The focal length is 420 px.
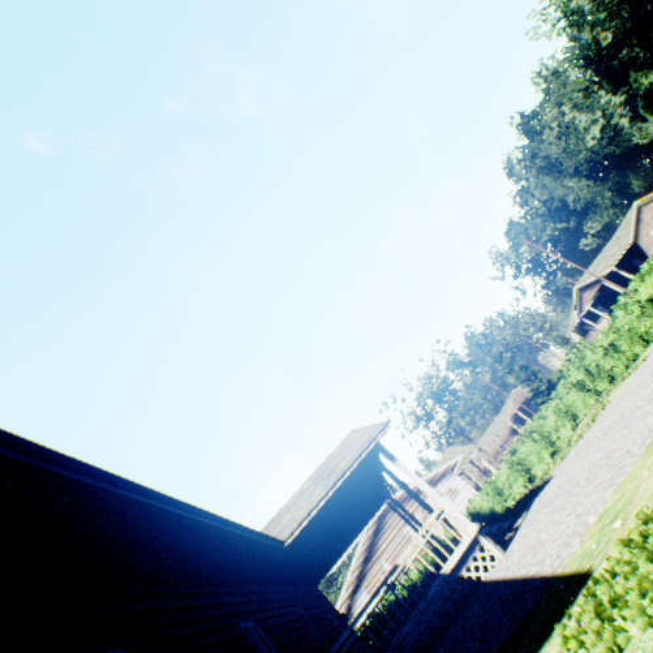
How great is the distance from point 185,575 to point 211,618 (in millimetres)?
876

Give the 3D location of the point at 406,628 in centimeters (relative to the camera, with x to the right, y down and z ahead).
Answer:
(193, 720, 1011)

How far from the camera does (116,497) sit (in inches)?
183

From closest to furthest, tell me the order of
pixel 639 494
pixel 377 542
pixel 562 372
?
1. pixel 639 494
2. pixel 377 542
3. pixel 562 372

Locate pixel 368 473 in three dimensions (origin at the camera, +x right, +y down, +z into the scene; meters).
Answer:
(1.48, 5.03, 14.39)

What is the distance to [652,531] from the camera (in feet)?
10.7

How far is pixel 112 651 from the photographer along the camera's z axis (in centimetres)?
483

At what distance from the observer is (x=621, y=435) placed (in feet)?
29.0

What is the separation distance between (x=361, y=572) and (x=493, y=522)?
8.29 meters

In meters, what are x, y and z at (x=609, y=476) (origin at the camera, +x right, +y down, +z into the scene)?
(4.87, 2.57, 7.01)

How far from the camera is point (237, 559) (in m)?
9.23

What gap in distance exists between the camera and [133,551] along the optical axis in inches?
229

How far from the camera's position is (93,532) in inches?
194

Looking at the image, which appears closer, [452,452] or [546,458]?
[546,458]

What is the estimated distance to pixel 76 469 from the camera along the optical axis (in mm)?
4081

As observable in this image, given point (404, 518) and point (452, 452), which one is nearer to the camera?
point (404, 518)

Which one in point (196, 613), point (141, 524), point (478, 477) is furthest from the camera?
point (478, 477)

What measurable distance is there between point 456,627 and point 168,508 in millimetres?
6978

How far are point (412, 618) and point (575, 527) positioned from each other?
18.7 feet

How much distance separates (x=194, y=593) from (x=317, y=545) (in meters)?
7.68

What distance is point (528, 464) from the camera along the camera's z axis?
936 inches

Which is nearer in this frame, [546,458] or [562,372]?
[546,458]

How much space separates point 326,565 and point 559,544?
1430cm
